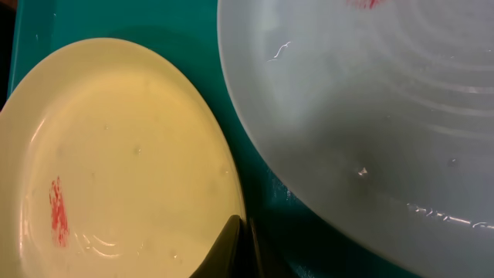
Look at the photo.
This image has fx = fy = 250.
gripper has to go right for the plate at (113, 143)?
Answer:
no
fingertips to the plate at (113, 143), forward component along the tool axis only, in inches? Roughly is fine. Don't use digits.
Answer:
two inches
